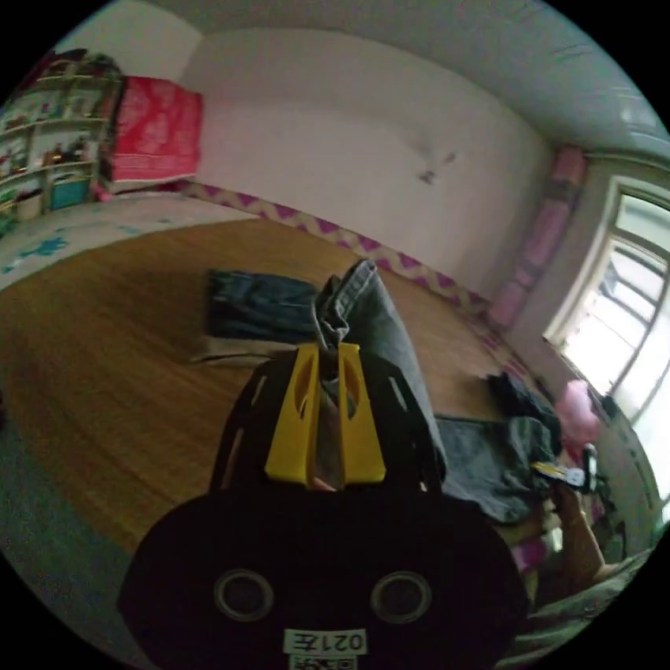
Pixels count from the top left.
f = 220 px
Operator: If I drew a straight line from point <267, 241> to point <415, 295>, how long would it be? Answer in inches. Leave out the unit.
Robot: 39.2
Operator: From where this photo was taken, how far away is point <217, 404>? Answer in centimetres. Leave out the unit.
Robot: 33.1
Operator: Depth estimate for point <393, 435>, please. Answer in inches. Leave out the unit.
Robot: 2.8
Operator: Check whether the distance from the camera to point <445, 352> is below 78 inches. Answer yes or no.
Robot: Yes.
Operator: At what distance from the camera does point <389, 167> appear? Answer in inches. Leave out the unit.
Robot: 54.5
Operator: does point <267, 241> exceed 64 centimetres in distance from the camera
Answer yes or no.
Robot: Yes.
